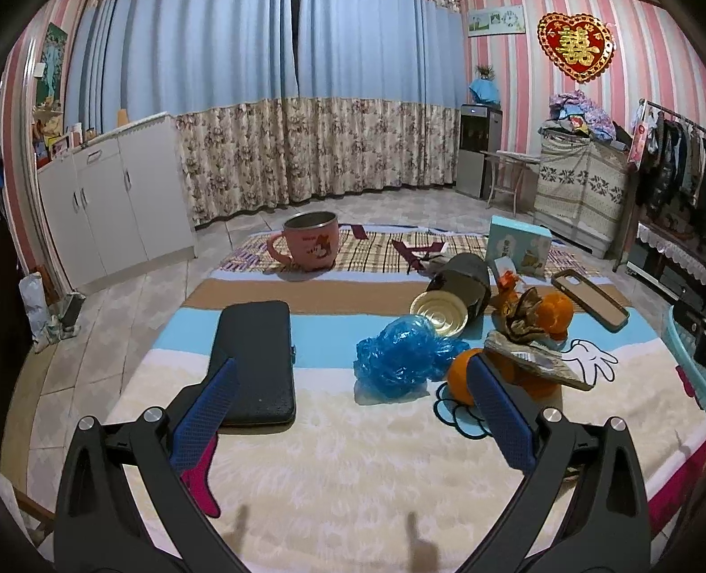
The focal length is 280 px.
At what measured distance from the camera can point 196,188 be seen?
5.869 ft

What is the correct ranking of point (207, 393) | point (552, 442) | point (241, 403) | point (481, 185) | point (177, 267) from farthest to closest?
point (481, 185), point (177, 267), point (241, 403), point (207, 393), point (552, 442)

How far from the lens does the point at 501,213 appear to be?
7.261 ft

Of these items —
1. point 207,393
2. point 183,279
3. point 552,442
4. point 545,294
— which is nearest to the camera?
point 552,442

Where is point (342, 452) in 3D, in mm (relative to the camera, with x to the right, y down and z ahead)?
(-7, 120, 173)

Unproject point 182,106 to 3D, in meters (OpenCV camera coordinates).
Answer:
(-1.265, -1.332, 1.433)

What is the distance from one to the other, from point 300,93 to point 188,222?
53.90 inches

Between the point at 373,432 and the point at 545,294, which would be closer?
the point at 373,432

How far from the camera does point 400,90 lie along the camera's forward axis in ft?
7.090

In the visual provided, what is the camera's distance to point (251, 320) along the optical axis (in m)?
0.277

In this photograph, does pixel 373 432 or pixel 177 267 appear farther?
pixel 177 267

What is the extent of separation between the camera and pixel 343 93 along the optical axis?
6.539 ft

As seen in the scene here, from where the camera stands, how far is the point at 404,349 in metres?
0.212

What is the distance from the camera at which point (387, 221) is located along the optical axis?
1.961 meters

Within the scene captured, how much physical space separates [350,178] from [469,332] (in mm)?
2438

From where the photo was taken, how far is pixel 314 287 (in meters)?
0.357

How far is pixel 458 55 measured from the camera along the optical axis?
6.953 ft

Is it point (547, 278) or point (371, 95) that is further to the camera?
point (371, 95)

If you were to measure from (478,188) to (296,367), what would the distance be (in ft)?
9.555

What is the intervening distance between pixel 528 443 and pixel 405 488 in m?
0.128

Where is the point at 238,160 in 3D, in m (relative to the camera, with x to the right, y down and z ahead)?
(-0.910, -1.003, 1.907)

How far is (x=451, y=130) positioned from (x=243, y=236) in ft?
7.963

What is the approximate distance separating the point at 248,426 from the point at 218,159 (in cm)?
220.0
